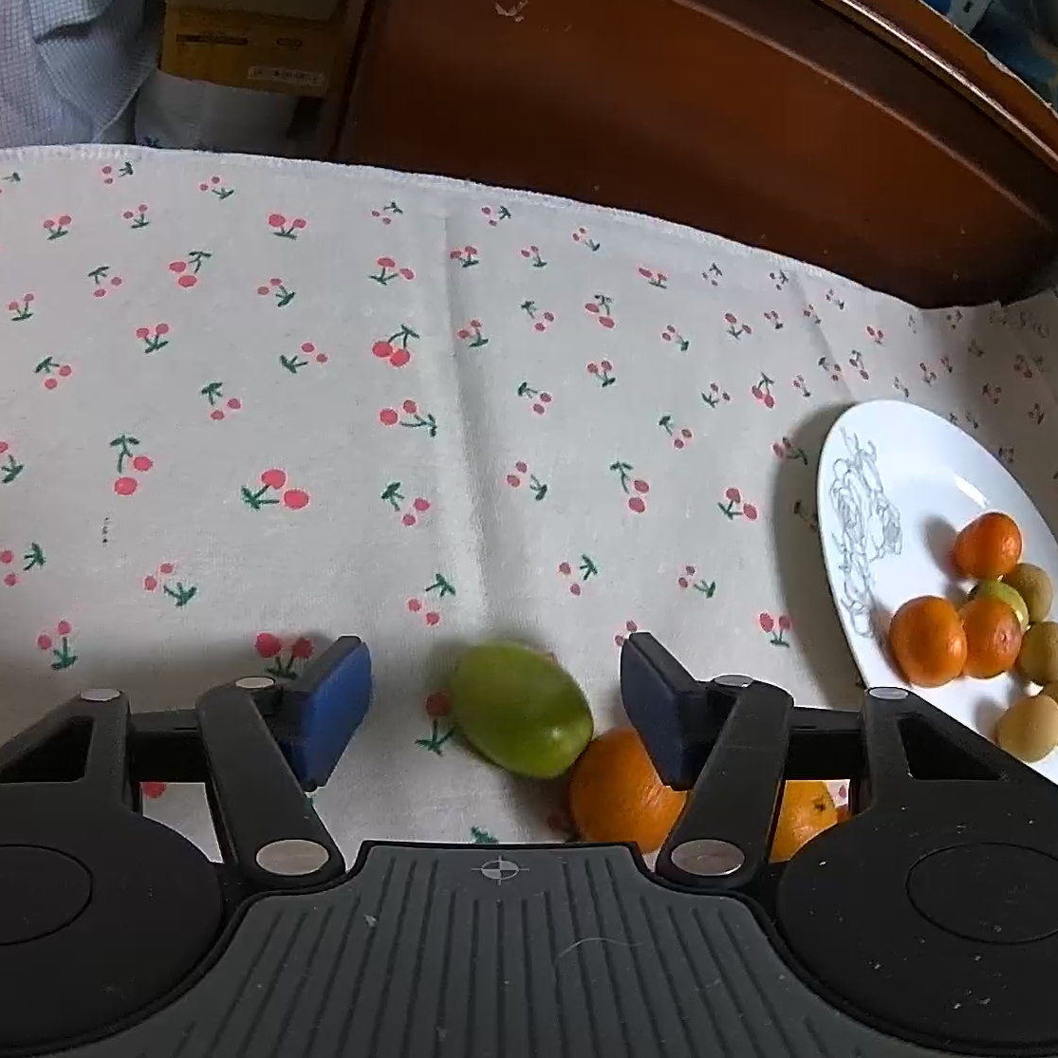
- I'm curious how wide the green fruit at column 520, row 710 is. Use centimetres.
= 3.7
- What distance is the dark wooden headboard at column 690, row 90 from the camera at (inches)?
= 11.9
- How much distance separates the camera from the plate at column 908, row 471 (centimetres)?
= 28.4
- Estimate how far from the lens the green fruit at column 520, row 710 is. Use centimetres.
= 15.4
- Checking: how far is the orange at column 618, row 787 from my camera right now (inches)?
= 5.8
